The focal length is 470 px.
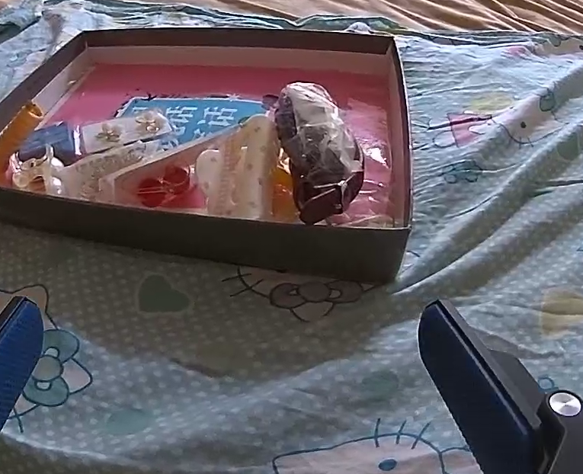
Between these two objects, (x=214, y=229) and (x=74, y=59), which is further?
(x=74, y=59)

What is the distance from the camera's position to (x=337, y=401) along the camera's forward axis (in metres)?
0.199

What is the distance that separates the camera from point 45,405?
0.191 metres

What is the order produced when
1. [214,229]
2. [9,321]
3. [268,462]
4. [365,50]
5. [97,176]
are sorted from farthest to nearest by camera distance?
[365,50]
[97,176]
[214,229]
[268,462]
[9,321]

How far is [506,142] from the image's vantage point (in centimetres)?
31.1

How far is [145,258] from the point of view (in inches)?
10.04

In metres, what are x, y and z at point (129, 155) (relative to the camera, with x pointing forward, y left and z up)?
(0.280, 0.102, 0.050)

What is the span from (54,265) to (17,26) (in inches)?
19.46

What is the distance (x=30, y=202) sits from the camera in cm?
24.4

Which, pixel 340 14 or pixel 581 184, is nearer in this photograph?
pixel 581 184

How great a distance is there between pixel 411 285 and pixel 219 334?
0.103 m

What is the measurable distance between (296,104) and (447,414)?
187 millimetres

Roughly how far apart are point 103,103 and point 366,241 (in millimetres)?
272

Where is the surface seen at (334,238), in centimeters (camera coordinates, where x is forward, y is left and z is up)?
(22.7, -2.1, -0.1)

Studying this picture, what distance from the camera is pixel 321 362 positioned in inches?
8.50

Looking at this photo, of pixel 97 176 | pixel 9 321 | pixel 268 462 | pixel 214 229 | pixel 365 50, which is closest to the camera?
pixel 9 321

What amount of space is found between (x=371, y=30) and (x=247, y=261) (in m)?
0.311

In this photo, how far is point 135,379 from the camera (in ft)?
0.674

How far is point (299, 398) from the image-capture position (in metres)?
0.200

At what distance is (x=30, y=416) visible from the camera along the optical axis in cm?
18.6

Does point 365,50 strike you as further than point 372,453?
Yes

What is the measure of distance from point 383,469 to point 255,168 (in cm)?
16.5

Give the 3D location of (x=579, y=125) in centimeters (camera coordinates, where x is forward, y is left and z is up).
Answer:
(30.7, -22.8, 7.7)
